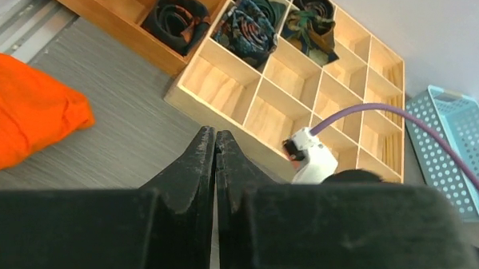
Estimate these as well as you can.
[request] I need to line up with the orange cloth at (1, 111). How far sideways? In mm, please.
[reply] 217 mm left, approximately.
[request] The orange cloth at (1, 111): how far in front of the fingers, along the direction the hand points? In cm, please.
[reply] 12.8 cm along the approach axis.
